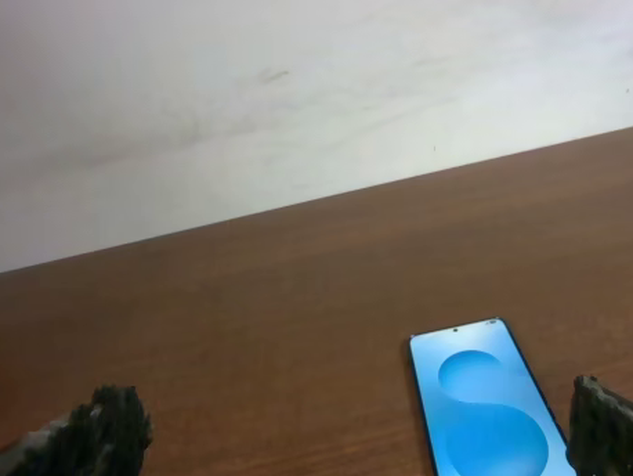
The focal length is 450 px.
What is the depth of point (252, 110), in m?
0.565
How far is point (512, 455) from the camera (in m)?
0.247
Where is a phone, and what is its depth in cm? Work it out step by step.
Location: (495, 436)
Edges: (427, 432), (546, 405)
Apparent size = sqrt((546 - 427)**2 + (432 - 405)**2) = 122 px
Real size ~ 7.3 cm
Distance from the camera = focal length * real size / apparent size = 450 * 7.3 / 122 = 26.9 cm
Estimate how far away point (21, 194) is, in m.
0.596
